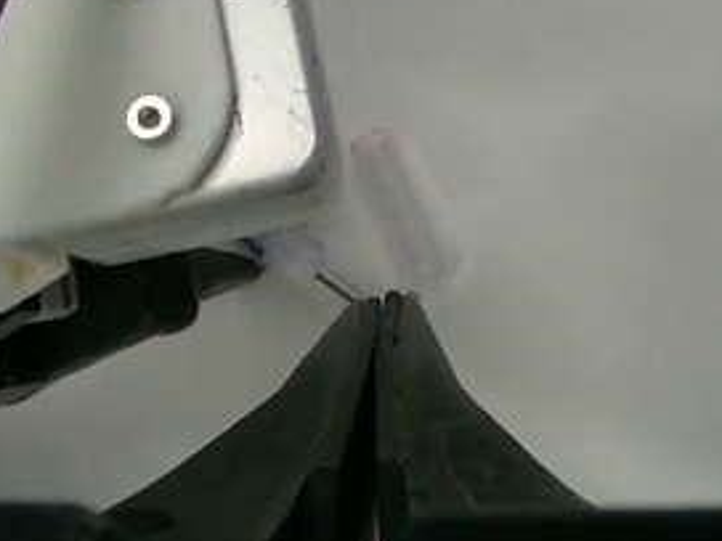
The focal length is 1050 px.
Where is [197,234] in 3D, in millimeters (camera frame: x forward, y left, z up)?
(132, 20, 5)

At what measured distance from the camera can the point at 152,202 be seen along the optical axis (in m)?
0.12

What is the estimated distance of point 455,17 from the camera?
27.1 cm

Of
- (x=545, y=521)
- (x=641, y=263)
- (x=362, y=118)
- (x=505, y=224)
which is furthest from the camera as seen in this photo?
(x=362, y=118)

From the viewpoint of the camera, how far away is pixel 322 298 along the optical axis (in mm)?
284

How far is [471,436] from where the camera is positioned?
94 mm

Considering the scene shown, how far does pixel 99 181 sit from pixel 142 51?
16mm

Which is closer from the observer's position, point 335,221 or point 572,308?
point 572,308

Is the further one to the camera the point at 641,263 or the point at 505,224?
the point at 505,224

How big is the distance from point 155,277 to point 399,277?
0.332 ft

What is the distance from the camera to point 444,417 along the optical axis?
99 millimetres

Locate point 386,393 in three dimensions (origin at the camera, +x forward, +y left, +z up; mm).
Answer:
(106, -3, -12)

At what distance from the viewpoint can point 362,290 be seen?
0.28 m

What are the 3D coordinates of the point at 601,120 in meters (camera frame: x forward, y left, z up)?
(0.245, -0.057, 0.036)

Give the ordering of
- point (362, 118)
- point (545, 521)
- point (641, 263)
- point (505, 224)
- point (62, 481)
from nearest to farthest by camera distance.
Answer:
1. point (545, 521)
2. point (641, 263)
3. point (505, 224)
4. point (362, 118)
5. point (62, 481)

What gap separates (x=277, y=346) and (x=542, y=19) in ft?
0.37

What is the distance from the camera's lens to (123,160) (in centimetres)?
12.5

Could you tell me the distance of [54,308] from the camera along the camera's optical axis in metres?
0.18

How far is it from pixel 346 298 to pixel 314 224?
2.3 cm

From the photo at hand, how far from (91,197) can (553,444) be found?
0.15 m

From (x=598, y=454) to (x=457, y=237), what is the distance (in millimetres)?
63

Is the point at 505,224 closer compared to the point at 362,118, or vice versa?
the point at 505,224

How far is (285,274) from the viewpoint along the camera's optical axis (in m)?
0.29
